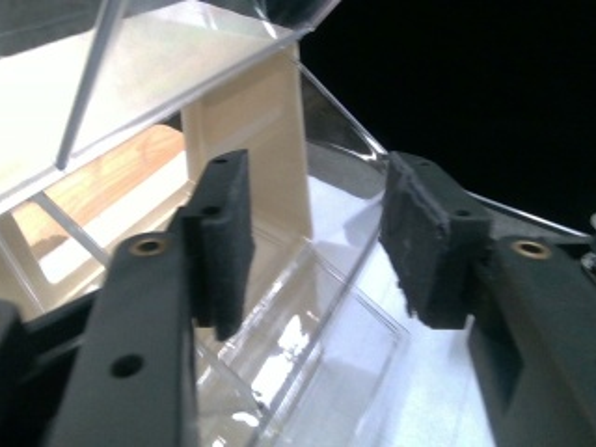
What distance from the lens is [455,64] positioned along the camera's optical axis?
1.009 meters

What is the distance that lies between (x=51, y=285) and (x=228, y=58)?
0.469 ft

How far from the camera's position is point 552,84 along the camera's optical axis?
92.7 centimetres

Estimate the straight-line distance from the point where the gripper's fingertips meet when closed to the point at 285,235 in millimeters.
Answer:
167

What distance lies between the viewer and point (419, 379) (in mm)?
345

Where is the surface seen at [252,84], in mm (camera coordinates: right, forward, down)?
(-25, 223, -77)

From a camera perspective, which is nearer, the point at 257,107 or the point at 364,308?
the point at 257,107

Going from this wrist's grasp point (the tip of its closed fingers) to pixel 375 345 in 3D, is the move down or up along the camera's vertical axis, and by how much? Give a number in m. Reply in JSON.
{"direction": "down", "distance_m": 0.114}

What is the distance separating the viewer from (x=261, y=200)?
26.7cm

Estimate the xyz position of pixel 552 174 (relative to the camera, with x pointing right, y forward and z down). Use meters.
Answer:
(0.644, 1.029, -0.125)

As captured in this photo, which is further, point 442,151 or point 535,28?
point 442,151

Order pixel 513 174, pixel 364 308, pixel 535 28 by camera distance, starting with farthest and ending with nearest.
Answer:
pixel 513 174 → pixel 535 28 → pixel 364 308

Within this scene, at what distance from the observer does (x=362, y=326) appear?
37.4cm

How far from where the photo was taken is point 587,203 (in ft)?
3.342

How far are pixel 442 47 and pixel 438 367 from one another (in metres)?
0.889

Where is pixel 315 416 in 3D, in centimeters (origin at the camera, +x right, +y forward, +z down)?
(1.4, 31.1, 14.9)

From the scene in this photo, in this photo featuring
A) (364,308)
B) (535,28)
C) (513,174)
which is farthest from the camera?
(513,174)

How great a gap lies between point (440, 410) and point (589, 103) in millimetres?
895

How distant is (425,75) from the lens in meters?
1.058

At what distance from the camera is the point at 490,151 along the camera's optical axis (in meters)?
1.082

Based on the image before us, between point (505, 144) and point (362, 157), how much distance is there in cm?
99.4

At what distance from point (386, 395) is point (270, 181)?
0.671 feet

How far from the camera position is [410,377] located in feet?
1.132

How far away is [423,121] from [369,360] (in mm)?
923

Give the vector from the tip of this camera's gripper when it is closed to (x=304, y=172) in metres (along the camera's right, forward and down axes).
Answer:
(0.001, 0.130, -0.026)

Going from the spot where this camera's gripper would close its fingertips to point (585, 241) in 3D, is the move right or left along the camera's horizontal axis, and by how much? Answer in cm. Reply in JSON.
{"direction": "right", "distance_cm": 21.8}

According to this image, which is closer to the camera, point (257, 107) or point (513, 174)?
point (257, 107)
